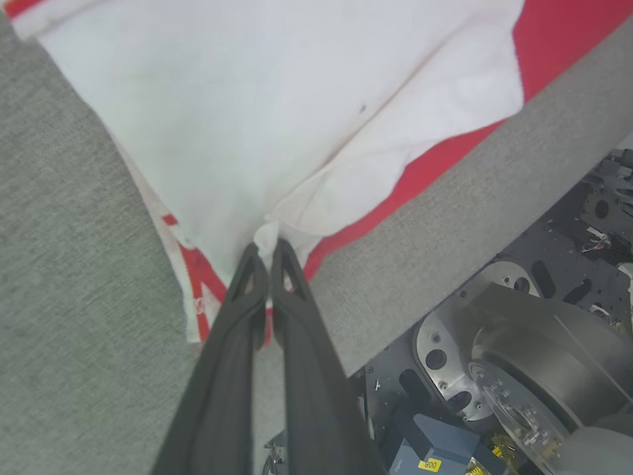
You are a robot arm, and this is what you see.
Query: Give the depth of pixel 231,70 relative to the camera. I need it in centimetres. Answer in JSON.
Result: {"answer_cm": 10.4}
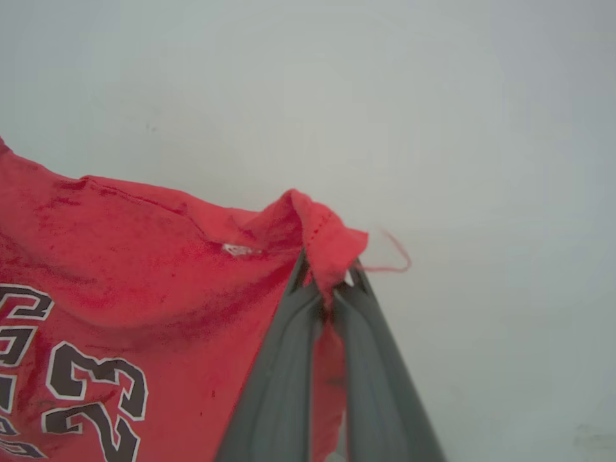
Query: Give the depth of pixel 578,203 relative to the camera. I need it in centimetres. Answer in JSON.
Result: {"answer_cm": 28.5}
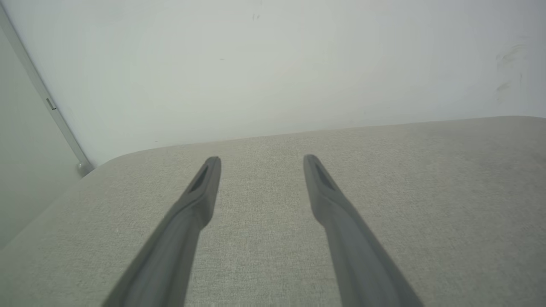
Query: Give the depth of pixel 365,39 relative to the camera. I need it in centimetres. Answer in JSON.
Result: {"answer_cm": 55.6}
